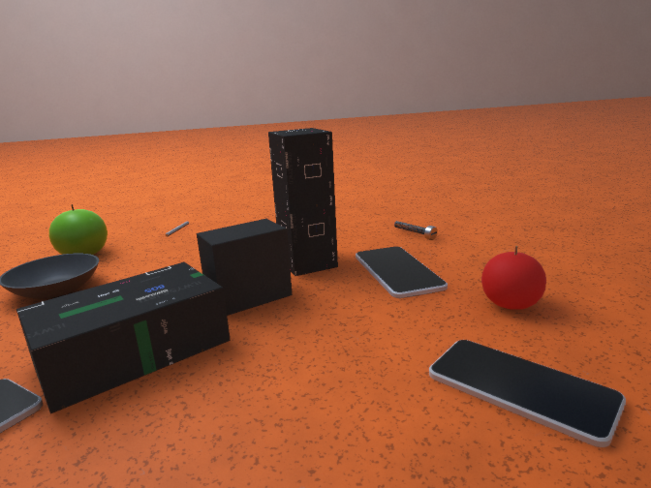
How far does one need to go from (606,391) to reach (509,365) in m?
0.075

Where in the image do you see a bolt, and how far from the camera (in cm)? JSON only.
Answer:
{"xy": [425, 231], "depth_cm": 74.3}

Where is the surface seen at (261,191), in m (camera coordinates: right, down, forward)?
(-0.162, -0.133, 1.152)

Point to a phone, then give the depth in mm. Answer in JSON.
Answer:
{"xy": [532, 391], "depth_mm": 372}

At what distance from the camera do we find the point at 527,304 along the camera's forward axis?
49.5 centimetres

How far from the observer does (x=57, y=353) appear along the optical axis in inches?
14.94

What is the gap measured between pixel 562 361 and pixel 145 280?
0.421m

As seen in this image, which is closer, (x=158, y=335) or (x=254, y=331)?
(x=158, y=335)

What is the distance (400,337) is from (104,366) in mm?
282

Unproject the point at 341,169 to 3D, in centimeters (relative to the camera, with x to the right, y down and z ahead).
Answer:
(4.8, -22.2, 136.9)

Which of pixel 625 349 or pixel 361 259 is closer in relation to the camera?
pixel 625 349

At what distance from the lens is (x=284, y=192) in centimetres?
61.2

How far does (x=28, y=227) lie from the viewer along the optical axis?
3.098 ft

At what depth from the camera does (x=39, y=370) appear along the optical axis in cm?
37.4

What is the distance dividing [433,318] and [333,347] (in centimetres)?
12.2

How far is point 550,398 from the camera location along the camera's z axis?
363 mm

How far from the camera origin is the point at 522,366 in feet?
1.327

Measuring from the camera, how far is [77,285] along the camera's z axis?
23.87 inches

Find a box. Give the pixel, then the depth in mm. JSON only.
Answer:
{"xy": [247, 262], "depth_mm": 534}
